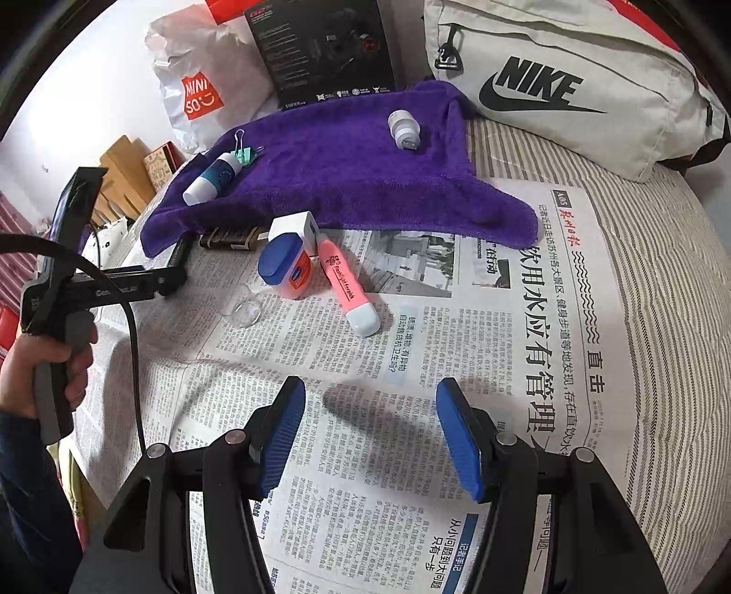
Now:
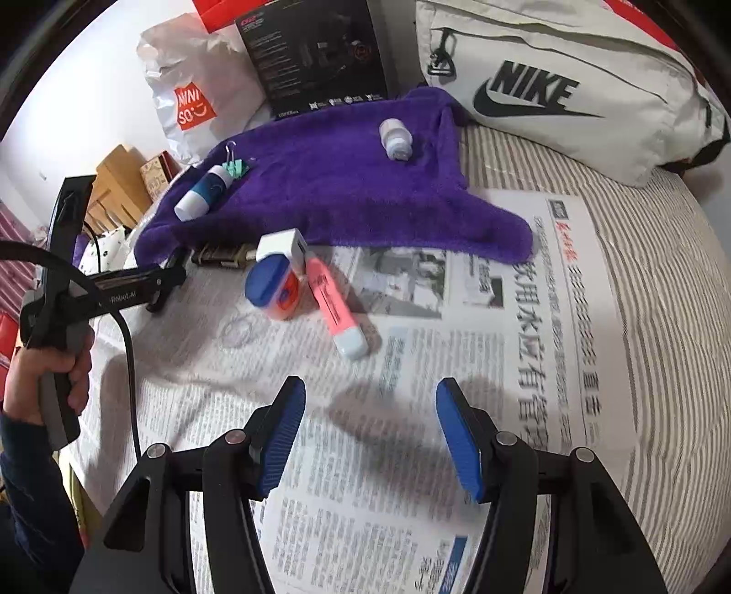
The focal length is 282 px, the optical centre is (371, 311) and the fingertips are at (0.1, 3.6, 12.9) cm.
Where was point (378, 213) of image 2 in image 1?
[389, 197]
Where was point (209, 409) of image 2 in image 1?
[219, 389]
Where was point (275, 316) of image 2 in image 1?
[286, 295]
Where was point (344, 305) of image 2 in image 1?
[357, 284]
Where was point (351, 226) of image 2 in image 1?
[362, 210]
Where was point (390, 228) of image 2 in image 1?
[400, 213]
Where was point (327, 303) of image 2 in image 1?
[340, 282]
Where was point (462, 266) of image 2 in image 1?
[470, 249]
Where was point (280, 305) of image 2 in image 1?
[292, 284]
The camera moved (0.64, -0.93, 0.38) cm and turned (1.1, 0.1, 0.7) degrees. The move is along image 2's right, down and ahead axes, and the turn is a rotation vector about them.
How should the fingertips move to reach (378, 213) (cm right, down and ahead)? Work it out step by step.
Match in image 1: (389, 197)
Lens distortion: too large to triangulate
Depth by eye ≈ 17.0 cm
Right of the camera ≈ 0.5 cm
Down from the camera ≈ -6.2 cm
Offset = (right, down, depth) − fingertips = (0.5, -6.2, 17.0) − (0.1, 3.6, 12.9) = (0.4, -9.8, 4.1) cm
Is that point where the fingertips would close? no
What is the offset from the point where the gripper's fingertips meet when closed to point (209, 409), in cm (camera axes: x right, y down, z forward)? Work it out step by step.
Match in image 1: (219, 389)
Lens distortion: too large to triangulate
Depth by eye ≈ 14.6 cm
Right of the camera ≈ -10.0 cm
Down from the camera ≈ 6.1 cm
Offset = (right, down, depth) − fingertips = (-10.0, 6.1, 14.6) − (0.1, 3.6, 12.9) = (-10.1, 2.5, 1.7) cm
Is that point where the fingertips would close? no
